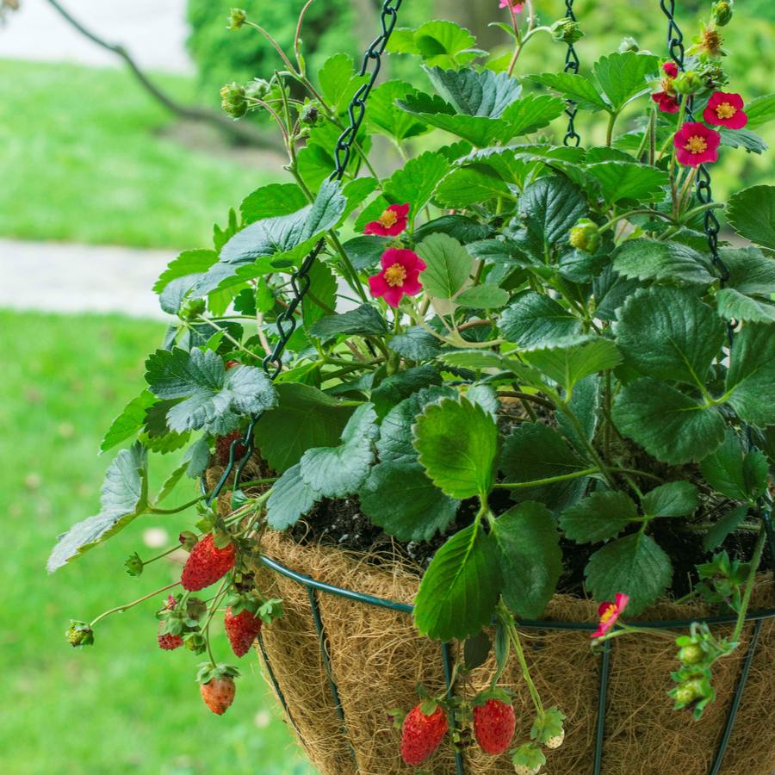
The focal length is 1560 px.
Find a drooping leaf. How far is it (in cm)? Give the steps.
Pixel: (528, 558)
Edge pixels: (525, 502), (530, 617)
Apparent size = √((530 - 525)² + (617 - 502)²) = 115 px
Actual size ≈ 5.1 cm
Depth = focal length × actual size / apparent size = 1560 × 5.1 / 115 = 69.2 cm
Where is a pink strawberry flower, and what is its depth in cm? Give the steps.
Pixel: (397, 275)
Edge pixels: (382, 297), (413, 251)
Apparent size = √((413 - 382)² + (297 - 251)²) = 55 px
Actual size ≈ 2.6 cm
Depth = focal length × actual size / apparent size = 1560 × 2.6 / 55 = 73.7 cm
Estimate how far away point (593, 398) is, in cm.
75.9
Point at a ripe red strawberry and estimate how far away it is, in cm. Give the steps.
Pixel: (422, 734)
Edge pixels: (407, 764), (437, 706)
Apparent size = √((437 - 407)² + (764 - 706)²) = 65 px
Actual size ≈ 3.0 cm
Depth = focal length × actual size / apparent size = 1560 × 3.0 / 65 = 72.0 cm
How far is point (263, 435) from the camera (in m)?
0.789
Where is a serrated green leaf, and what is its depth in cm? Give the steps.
Pixel: (112, 507)
Edge pixels: (52, 573), (146, 452)
Apparent size = √((146 - 52)² + (573 - 452)²) = 153 px
Actual size ≈ 7.6 cm
Depth = focal length × actual size / apparent size = 1560 × 7.6 / 153 = 77.5 cm
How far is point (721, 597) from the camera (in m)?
0.693
